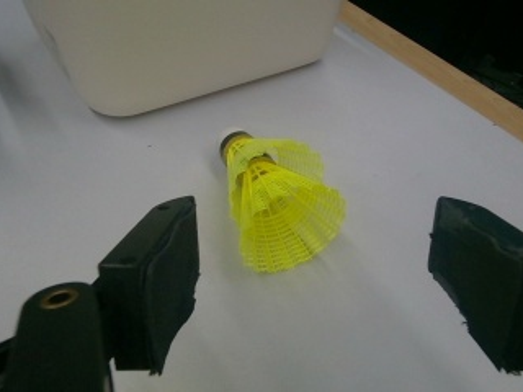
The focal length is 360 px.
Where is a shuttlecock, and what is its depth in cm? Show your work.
Location: (288, 209)
Edge pixels: (276, 140), (297, 264)
Size in the image = sqrt((297 - 276)**2 + (264 - 140)**2) = 126 px
True size ~ 7.6 cm
Depth = focal length * true size / size in the image = 360 * 7.6 / 126 = 21.7 cm
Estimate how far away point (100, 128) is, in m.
0.267
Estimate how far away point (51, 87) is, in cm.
28.8
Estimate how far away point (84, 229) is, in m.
0.211
